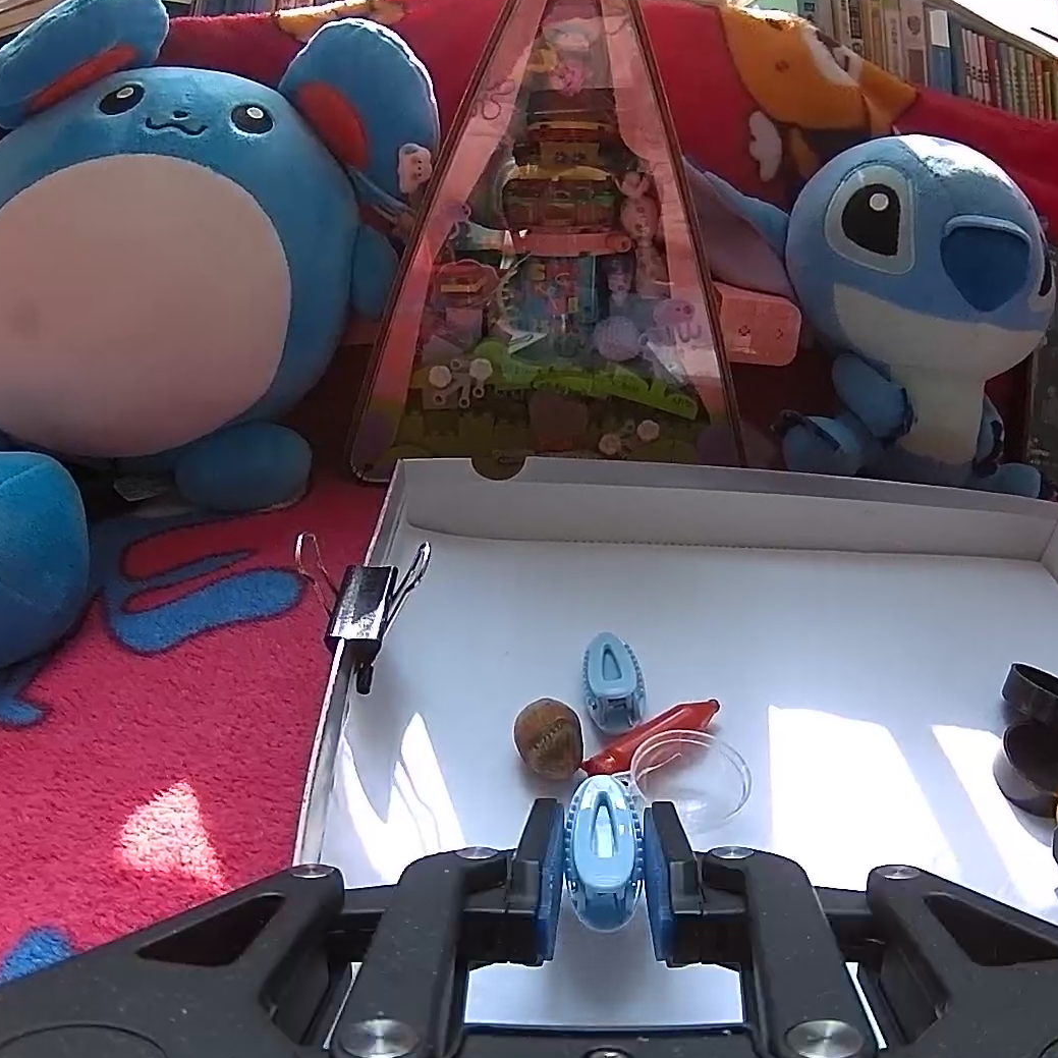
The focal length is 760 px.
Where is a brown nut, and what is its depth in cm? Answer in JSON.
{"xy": [547, 730], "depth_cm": 19.6}
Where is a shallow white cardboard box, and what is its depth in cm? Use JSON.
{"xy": [852, 620], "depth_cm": 27.6}
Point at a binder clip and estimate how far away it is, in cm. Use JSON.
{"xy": [366, 602], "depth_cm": 20.0}
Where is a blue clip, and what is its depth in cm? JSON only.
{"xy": [603, 831], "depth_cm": 13.6}
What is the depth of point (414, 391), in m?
0.316
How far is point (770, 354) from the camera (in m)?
0.342
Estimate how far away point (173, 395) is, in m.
0.257
